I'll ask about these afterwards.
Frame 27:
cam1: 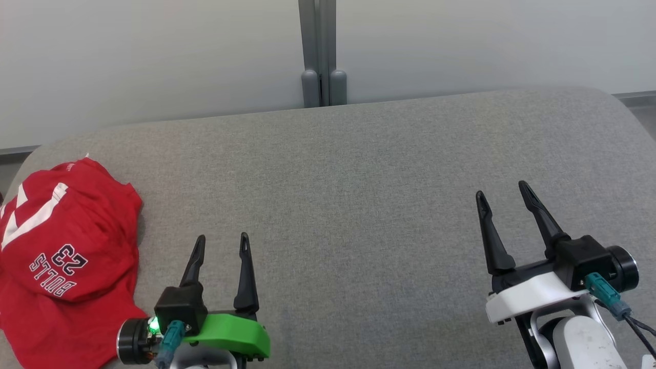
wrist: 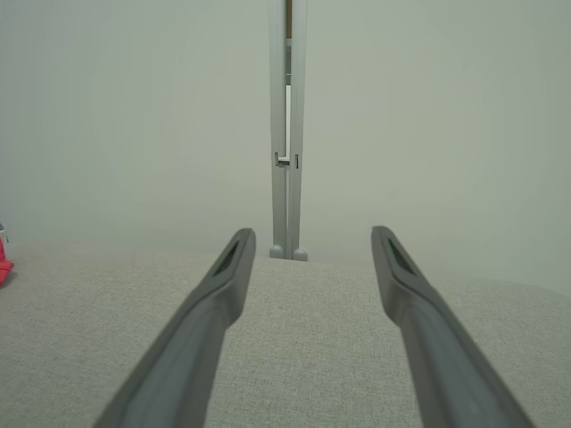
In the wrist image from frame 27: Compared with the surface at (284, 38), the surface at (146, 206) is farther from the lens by 9.2 inches.
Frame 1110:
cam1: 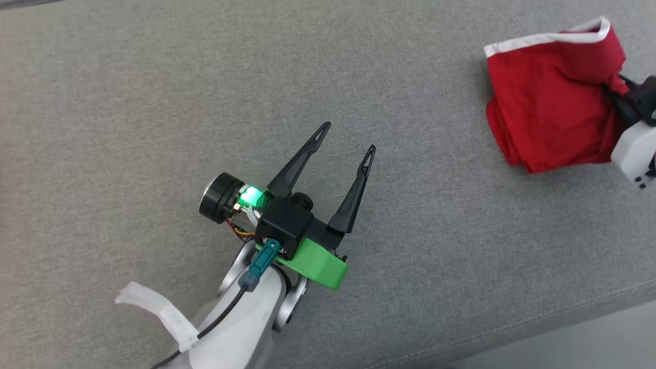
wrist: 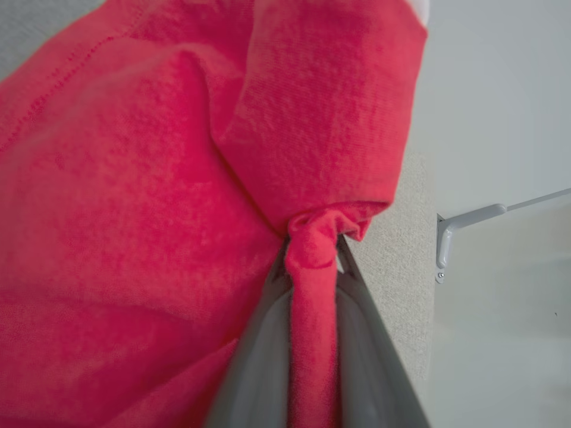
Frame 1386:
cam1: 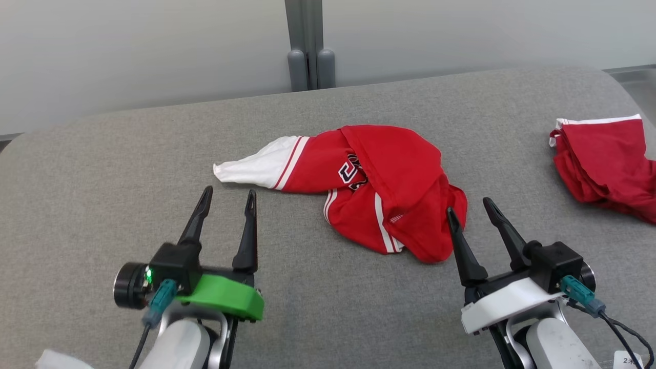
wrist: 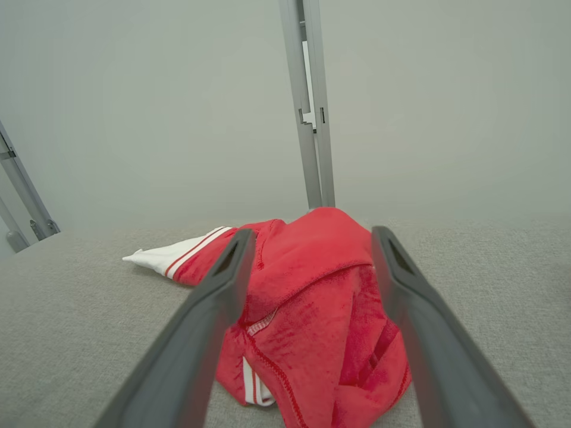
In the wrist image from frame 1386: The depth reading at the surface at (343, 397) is 7.1 inches.
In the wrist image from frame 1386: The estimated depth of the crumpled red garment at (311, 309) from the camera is 7.7 inches.
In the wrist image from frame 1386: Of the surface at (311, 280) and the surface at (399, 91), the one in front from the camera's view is the surface at (311, 280).
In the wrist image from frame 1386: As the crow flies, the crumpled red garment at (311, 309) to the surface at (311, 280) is 0.7 inches.
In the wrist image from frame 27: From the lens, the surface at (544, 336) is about 13.3 inches away.
